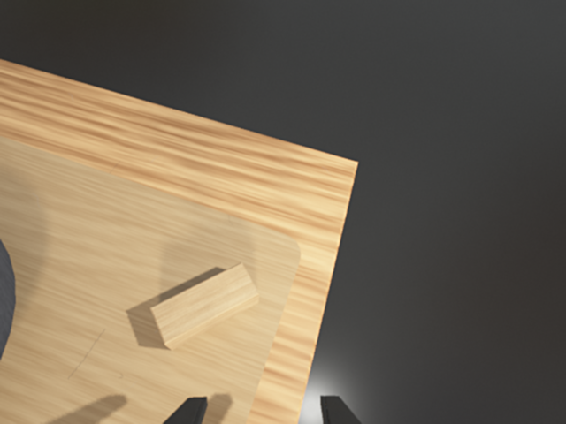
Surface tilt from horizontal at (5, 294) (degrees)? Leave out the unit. 27
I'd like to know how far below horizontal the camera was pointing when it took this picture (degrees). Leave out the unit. 61
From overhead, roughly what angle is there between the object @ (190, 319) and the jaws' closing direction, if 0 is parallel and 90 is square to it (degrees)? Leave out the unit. 30
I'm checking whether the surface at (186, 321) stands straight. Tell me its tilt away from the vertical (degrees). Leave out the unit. 90
